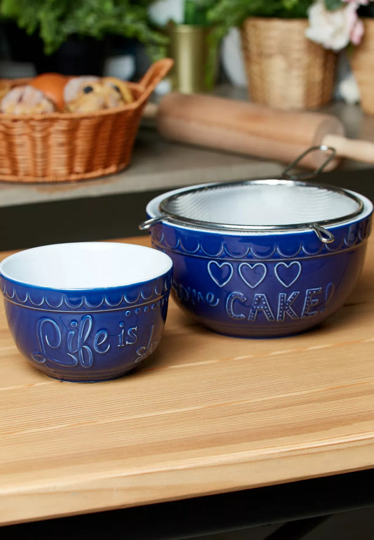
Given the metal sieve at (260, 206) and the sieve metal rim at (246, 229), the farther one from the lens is the metal sieve.
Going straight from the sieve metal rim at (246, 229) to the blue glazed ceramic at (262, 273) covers 43 mm.
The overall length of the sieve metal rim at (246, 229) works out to 199 mm.
